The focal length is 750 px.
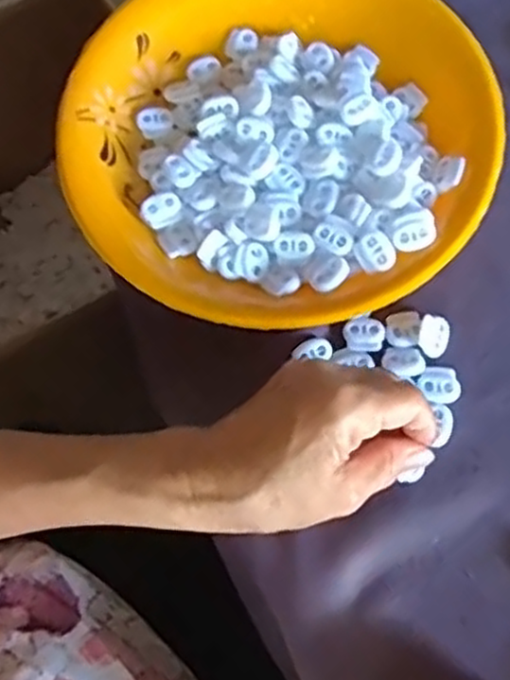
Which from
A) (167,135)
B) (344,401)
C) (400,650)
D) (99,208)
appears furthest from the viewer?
(167,135)

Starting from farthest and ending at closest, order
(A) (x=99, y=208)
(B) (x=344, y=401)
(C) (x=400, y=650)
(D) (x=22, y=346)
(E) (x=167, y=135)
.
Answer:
(D) (x=22, y=346) → (E) (x=167, y=135) → (A) (x=99, y=208) → (C) (x=400, y=650) → (B) (x=344, y=401)

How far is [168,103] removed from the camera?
0.454 m

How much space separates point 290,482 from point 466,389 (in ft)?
0.424

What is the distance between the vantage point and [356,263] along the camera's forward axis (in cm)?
39.6

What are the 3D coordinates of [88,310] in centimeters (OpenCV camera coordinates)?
(-14.9, -2.7, 66.9)

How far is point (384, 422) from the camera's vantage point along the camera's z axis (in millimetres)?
331

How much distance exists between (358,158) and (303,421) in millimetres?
169

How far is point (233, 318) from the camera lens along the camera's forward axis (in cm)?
38.0

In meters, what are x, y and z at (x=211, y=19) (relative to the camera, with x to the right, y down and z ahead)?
(-0.028, -0.203, 0.463)

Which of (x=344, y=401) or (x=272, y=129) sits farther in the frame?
(x=272, y=129)

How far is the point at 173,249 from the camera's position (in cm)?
41.1

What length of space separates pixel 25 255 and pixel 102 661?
72.8cm

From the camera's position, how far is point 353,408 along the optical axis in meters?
0.320

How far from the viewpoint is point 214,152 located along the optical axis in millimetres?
426

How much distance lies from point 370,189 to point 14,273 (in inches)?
27.64

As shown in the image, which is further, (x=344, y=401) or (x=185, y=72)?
(x=185, y=72)

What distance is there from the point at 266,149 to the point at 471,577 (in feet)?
0.815

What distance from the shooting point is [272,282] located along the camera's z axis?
400mm

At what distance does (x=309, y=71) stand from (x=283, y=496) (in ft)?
0.868

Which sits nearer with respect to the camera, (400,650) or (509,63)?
(400,650)

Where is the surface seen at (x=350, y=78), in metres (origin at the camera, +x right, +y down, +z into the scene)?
(0.057, -0.156, 0.438)

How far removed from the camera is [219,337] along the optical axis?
0.489 meters
